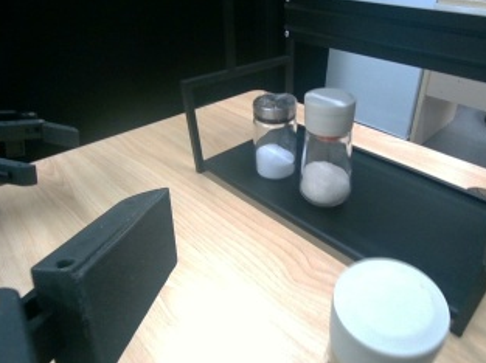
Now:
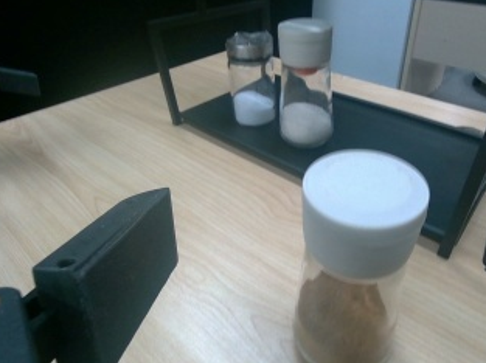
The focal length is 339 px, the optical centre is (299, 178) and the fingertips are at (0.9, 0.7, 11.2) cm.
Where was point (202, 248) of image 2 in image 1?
[222, 308]
